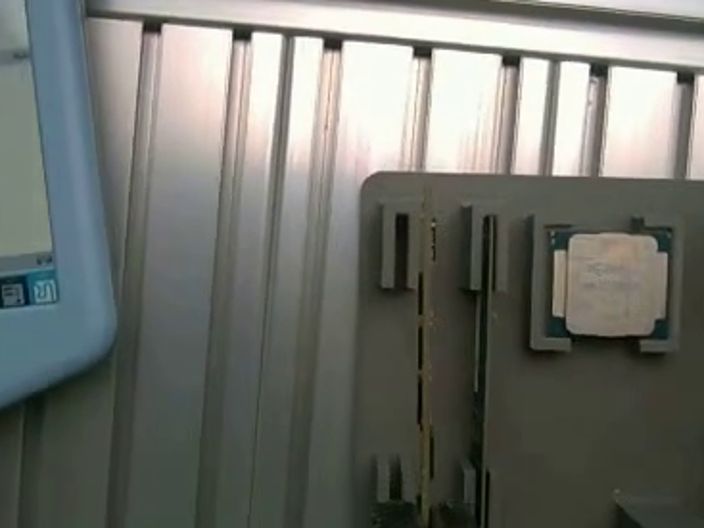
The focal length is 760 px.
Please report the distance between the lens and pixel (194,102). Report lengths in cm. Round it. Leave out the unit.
34
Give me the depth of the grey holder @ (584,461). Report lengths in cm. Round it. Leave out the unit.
33
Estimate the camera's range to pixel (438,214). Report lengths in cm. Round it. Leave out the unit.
33
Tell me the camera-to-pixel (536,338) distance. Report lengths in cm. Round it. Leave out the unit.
32
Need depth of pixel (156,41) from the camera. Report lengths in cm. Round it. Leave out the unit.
34
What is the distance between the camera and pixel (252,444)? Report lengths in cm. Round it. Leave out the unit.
34
